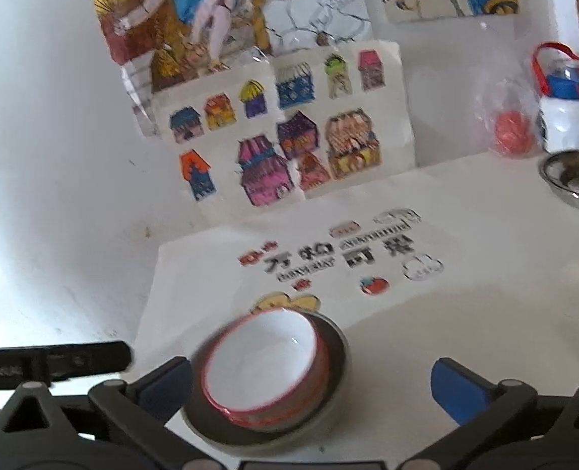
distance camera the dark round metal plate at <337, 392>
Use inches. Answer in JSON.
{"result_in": 8.3}

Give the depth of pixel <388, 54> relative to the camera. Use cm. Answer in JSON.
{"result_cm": 49.8}

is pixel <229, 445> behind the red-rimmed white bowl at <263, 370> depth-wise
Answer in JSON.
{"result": false}

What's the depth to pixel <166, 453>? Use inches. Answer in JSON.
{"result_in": 2.2}

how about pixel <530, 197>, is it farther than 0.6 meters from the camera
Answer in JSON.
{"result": false}

